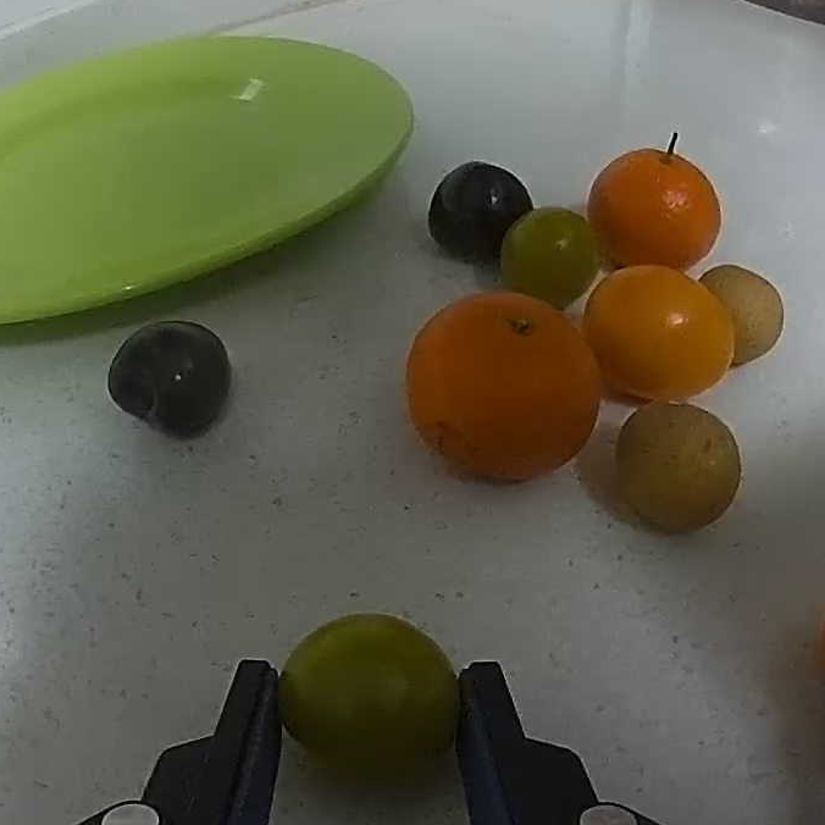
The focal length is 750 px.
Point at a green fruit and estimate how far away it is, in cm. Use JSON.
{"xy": [365, 691], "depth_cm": 10.6}
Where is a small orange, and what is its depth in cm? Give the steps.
Pixel: (500, 383)
Edges: (405, 386), (601, 386)
Span in the image = 601 - 405 = 196 px
Real span ≈ 4.0 cm
Depth = focal length × real span / span in the image = 750 × 4.0 / 196 = 15.3 cm
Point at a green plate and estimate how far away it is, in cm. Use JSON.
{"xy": [128, 173], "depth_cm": 24.0}
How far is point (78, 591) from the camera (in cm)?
14.1
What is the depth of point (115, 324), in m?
0.192
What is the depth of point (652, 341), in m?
0.156
